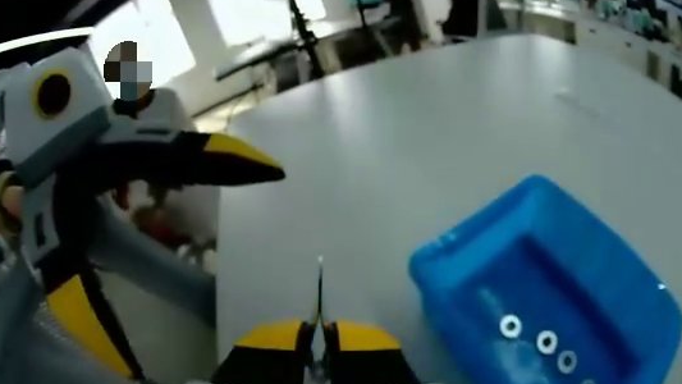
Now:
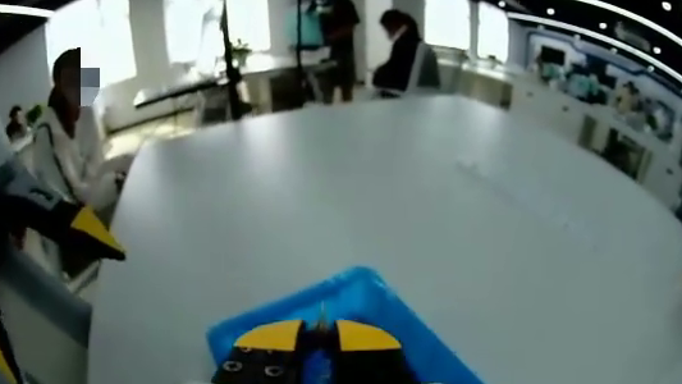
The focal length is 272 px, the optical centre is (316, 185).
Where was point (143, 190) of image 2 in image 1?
hidden
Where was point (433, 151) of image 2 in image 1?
[531, 84]
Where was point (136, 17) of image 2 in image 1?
[180, 11]
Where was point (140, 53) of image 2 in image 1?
[194, 43]
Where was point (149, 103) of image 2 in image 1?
[228, 74]
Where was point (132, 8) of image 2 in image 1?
[174, 4]
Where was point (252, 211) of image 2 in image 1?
[381, 152]
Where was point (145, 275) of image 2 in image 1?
[276, 233]
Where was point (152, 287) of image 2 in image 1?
[289, 243]
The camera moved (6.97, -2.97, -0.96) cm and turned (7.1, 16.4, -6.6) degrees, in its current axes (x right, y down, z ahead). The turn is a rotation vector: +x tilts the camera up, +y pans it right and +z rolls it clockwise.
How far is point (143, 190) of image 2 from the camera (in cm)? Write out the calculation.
Same point in image 1: hidden, so can't triangulate
Depth ≈ 40.5 cm
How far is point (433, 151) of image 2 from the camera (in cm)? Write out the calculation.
Same point in image 1: (531, 84)
Lens distortion: too large to triangulate
Depth ≈ 49.8 cm
